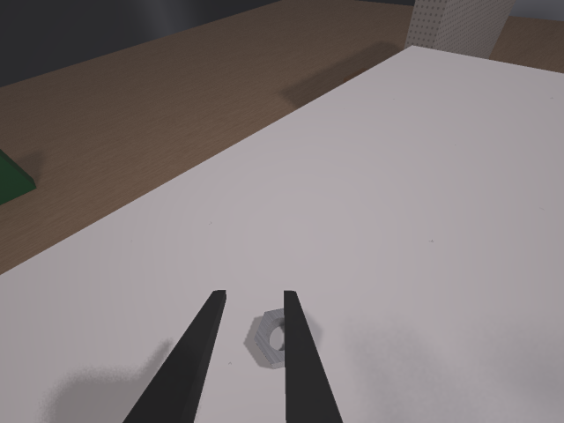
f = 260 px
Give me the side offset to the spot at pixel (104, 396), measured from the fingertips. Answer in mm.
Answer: 127 mm left
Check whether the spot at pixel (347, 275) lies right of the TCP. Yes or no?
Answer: Yes
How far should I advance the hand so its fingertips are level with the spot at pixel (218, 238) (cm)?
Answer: ~17.2 cm
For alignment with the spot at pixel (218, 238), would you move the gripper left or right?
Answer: Left
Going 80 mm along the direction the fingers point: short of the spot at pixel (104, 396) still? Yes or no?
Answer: No
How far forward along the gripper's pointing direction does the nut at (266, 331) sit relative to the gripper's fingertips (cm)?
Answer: ~6.5 cm
